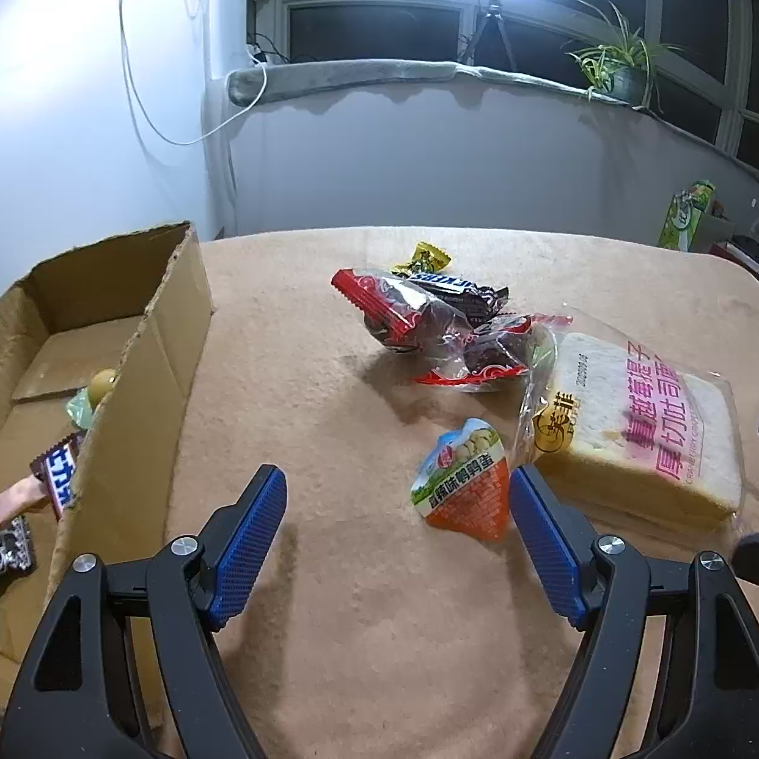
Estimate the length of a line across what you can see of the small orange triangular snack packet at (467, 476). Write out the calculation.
True size ≈ 4.3 cm
Endpoints: (452, 531), (483, 420)
Apparent size = √((483 − 452)² + (531 − 420)²) = 115 px
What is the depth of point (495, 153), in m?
0.650
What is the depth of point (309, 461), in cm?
15.2
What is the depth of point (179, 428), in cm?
15.3
